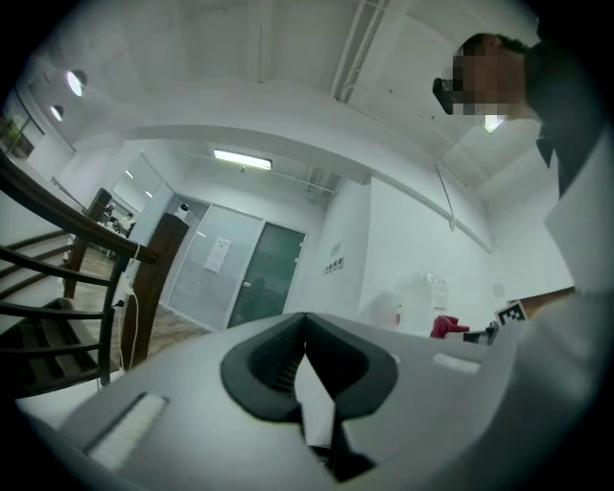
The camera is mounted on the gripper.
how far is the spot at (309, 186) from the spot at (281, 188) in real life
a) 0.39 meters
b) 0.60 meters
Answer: b
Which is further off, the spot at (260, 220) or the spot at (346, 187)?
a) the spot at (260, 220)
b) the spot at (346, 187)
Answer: a
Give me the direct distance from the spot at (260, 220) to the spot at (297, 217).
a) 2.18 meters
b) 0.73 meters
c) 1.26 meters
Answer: b
